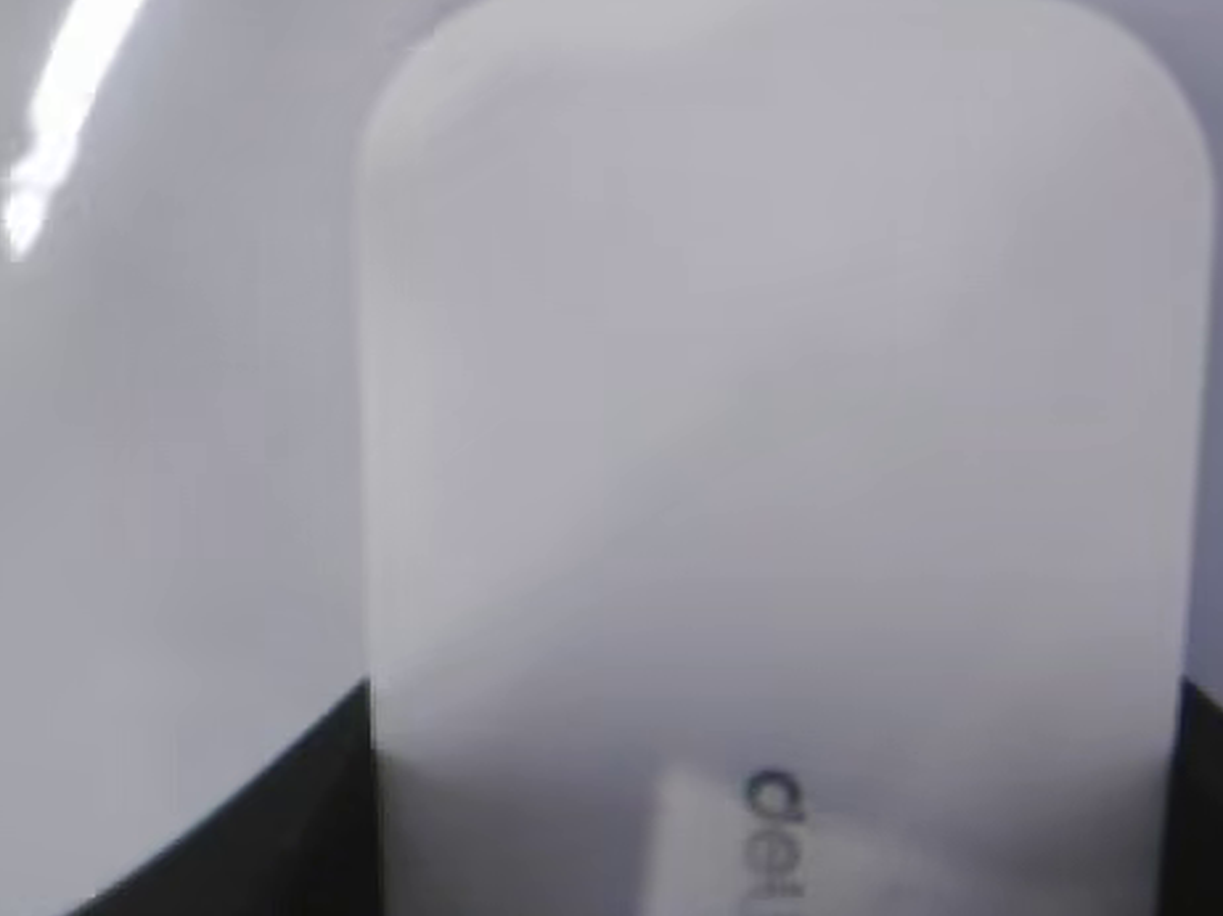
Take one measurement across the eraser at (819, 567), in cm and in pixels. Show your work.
Real size ≈ 6.1 cm
Opposite edges: (366, 567), (1189, 567)
Apparent size = 1189 − 366 = 823 px
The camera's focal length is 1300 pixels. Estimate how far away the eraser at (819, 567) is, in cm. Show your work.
Depth = focal length × real size / apparent size = 1300 × 6.1 / 823 = 9.6 cm
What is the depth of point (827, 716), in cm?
9.7
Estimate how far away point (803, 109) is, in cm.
9.0
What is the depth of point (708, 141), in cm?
9.0
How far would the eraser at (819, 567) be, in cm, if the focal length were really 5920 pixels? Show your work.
Depth = focal length × real size / apparent size = 5920 × 6.1 / 823 = 43.9 cm
